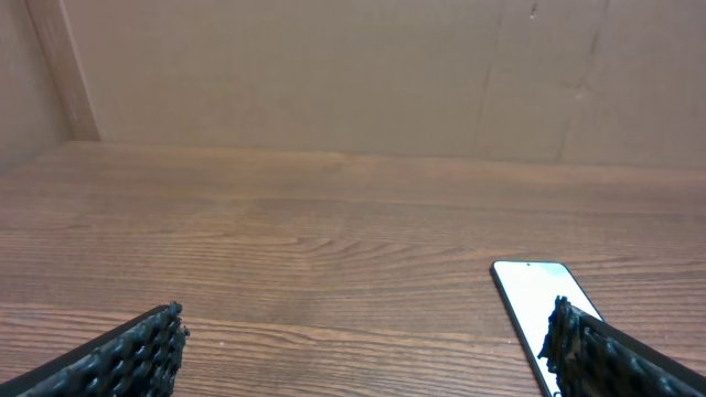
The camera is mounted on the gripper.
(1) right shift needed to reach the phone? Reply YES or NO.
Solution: YES.
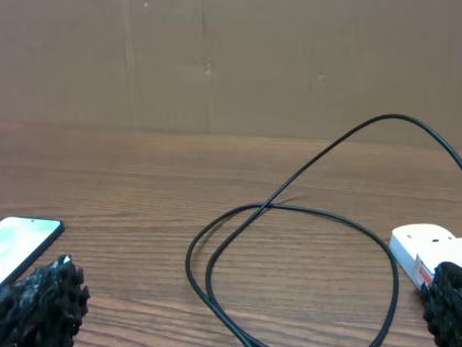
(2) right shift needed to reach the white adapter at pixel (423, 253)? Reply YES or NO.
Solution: YES.
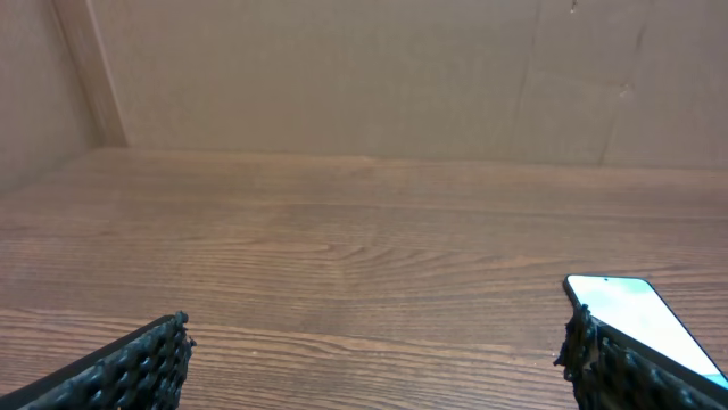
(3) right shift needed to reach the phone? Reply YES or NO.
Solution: YES.
